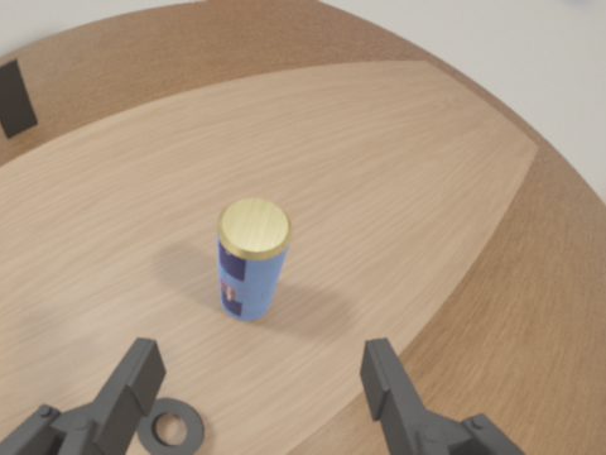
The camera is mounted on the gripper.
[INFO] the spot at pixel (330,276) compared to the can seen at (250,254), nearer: can seen at (250,254)
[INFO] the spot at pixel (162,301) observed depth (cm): 27.7
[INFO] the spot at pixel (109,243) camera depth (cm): 29.9
